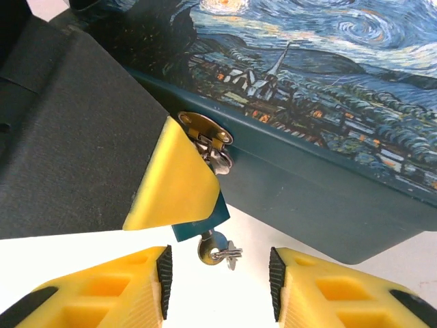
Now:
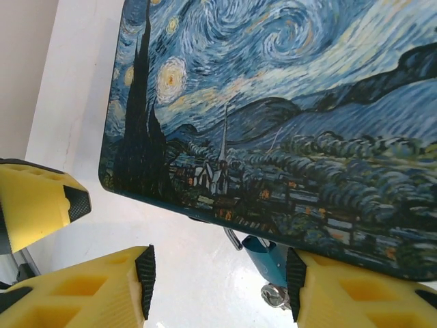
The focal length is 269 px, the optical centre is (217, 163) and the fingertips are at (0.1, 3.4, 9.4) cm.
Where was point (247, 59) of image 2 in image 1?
[321, 25]
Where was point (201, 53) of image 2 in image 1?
[271, 2]
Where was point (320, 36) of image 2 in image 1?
[389, 41]
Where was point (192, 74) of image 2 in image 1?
[255, 9]
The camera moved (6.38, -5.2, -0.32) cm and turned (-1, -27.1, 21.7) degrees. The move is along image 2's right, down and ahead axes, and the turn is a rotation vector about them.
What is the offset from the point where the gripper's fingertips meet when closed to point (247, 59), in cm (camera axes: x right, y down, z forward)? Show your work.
In image 1: (321, 25)
Lens distortion: small
Corrected for the turn = (321, 25) rotated by (1, 27.1, -21.7) degrees = (422, -93)
Parallax in x = 422 - 247 = 175 px
Pixels from centre = 422 - 217 = 205 px
Depth = (focal length * move right - pixels from centre * move ahead) / parallax = (269 * 6.38 - 205 * (-0.32)) / 175 = (1716.22 - (-65.6)) / 175 = 1781.82 / 175 = 10.2 cm
Right of the camera = (x - centre x) * depth / focal length = (247 - 217) * 10.2 / 269 = 1.1 cm
Down from the camera = (y - centre y) * depth / focal length = (59 - 163) * 10.2 / 269 = -3.9 cm
From the fingertips = (right, down, depth) - fingertips = (1.1, -3.9, 10.2) - (0.1, 3.4, 9.4) = (1.0, -7.3, 0.8) cm
Is that point where the fingertips would close? no
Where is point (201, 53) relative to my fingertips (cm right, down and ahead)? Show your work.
In image 1: (271, 2)
Lens distortion: small
Corrected for the turn = (271, 2) rotated by (1, 27.1, -21.7) degrees = (342, -70)
Parallax in x = 342 - 201 = 141 px
Pixels from centre = 342 - 217 = 125 px
Depth = (focal length * move right - pixels from centre * move ahead) / parallax = (269 * 6.38 - 125 * (-0.32)) / 141 = (1716.22 - (-40)) / 141 = 1756.22 / 141 = 12.5 cm
Right of the camera = (x - centre x) * depth / focal length = (201 - 217) * 12.5 / 269 = -0.7 cm
Down from the camera = (y - centre y) * depth / focal length = (53 - 163) * 12.5 / 269 = -5.1 cm
From the fingertips = (right, down, depth) - fingertips = (-0.7, -5.1, 12.5) - (0.1, 3.4, 9.4) = (-0.8, -8.5, 3.1) cm
Is that point where the fingertips would close? no
